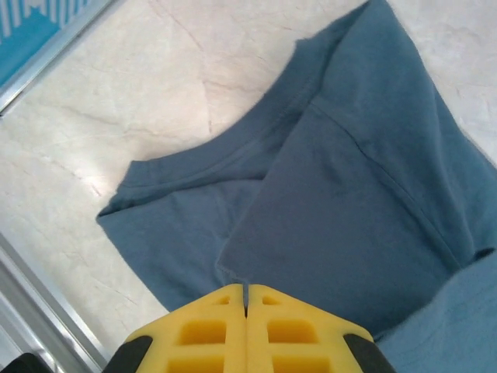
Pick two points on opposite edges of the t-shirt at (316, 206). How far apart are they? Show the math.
Real size ≈ 23.7 cm
Endpoints: (182, 305), (448, 110)
Apparent size = sqrt((448 - 182)^2 + (305 - 110)^2) = 330 px
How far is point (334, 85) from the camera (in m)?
0.206
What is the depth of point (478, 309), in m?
0.182
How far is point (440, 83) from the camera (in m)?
0.219
